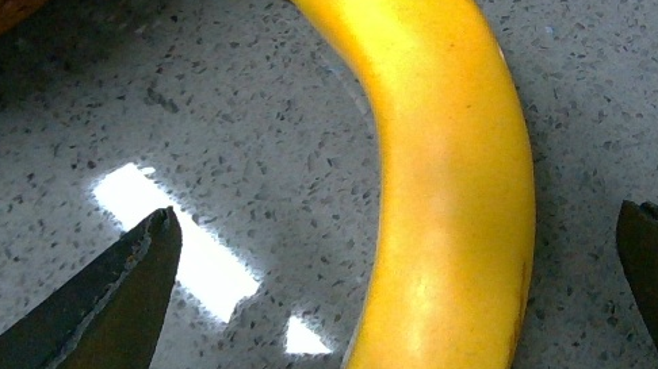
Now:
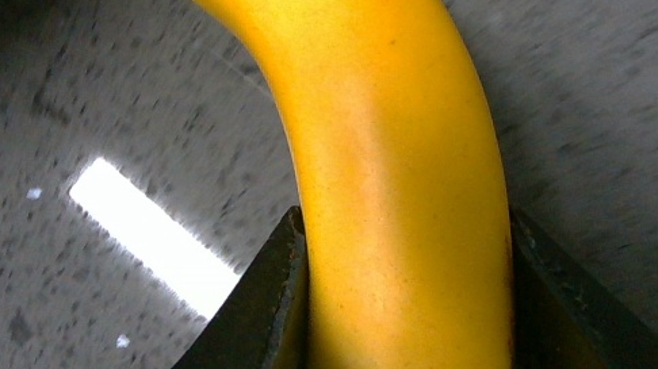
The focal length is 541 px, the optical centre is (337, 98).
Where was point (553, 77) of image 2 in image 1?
[596, 83]
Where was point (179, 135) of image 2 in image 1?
[272, 125]
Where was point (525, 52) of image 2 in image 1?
[572, 60]
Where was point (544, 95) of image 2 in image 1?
[589, 98]
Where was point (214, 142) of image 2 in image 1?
[302, 131]
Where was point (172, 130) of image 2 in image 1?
[266, 120]
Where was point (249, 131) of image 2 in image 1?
[333, 123]
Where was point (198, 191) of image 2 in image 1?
[288, 172]
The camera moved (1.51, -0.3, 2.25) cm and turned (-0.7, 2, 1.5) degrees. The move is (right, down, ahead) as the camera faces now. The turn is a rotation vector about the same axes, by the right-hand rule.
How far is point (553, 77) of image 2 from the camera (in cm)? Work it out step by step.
Match in image 1: (596, 83)
Lens distortion: small
With the camera's turn undone = (596, 83) rotated by (0.7, -2, -1.5) degrees = (573, 70)
Shift in x = 573 - 553 = 20 px
Pixels from centre = 573 - 337 = 236 px
Depth = (focal length · move right - pixels from centre · move ahead) / shift = (541 · 1.51 - 236 · 2.25) / 20 = (816.91 - 531) / 20 = 285.91 / 20 = 14.3 cm
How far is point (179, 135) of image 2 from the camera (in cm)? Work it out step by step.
Match in image 1: (272, 125)
Lens distortion: small
With the camera's turn undone = (272, 125) rotated by (0.7, -2, -1.5) degrees = (253, 120)
Shift in x = 253 - 179 = 74 px
Pixels from centre = 253 - 337 = -84 px
Depth = (focal length · move right - pixels from centre · move ahead) / shift = (541 · 1.51 - (-84) · 2.25) / 74 = (816.91 - (-189)) / 74 = 1005.91 / 74 = 13.6 cm
